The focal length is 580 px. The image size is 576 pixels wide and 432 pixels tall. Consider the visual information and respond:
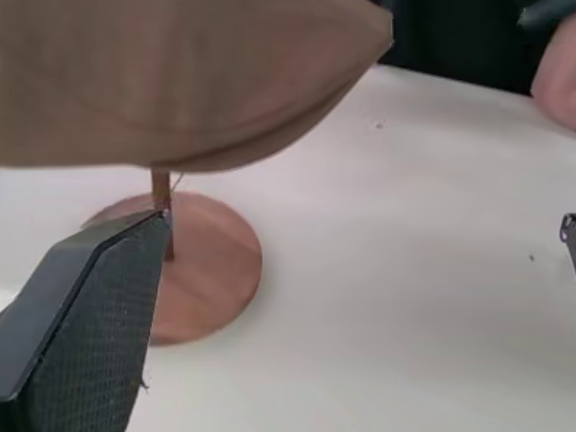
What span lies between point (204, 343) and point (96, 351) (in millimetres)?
319

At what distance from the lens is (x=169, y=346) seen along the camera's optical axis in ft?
1.248

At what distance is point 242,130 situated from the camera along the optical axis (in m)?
0.255

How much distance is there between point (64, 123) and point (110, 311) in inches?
7.69

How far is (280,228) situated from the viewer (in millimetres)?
471

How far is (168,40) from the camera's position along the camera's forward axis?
241 mm

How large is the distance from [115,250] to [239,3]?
0.198 meters

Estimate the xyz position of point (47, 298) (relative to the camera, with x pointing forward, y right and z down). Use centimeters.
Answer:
(7.1, -2.9, 1.0)

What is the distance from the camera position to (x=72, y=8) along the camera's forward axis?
24.1 cm

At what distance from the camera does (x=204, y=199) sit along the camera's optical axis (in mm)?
472

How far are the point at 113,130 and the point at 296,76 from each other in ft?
0.280

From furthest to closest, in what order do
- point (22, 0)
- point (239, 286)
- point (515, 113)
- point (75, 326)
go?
point (515, 113) > point (239, 286) > point (22, 0) > point (75, 326)

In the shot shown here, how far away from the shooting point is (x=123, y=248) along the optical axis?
85mm

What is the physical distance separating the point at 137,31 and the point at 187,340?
21.2 centimetres

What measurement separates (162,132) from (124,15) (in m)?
0.051

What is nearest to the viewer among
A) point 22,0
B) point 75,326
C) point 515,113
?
point 75,326

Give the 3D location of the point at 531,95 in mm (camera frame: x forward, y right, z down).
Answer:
(720, 314, -155)

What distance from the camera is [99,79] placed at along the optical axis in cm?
24.5

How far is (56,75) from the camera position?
24.7 centimetres

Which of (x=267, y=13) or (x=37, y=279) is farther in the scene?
(x=267, y=13)

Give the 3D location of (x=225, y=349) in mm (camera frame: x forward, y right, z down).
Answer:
(383, -41, 87)

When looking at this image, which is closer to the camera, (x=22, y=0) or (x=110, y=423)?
(x=110, y=423)

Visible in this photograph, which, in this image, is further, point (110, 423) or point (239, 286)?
point (239, 286)
